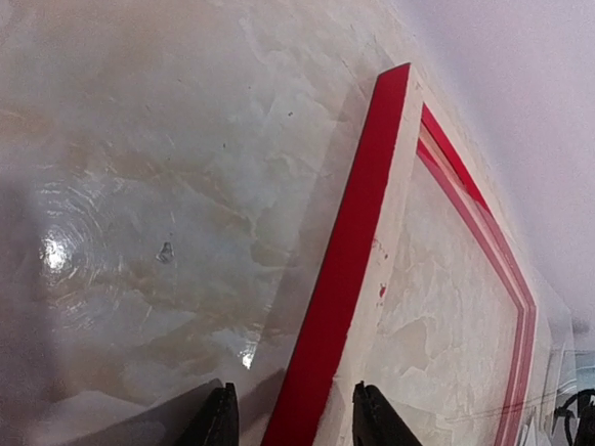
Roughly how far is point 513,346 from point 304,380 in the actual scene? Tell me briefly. Straight-line distance, point 513,346 to point 304,380: 326 mm.
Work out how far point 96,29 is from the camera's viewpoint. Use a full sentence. The range from the camera to point 96,29 is 81 mm.
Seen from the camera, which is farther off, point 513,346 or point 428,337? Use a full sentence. Ranking point 513,346 and point 428,337 by depth, the farther comes out as point 513,346.
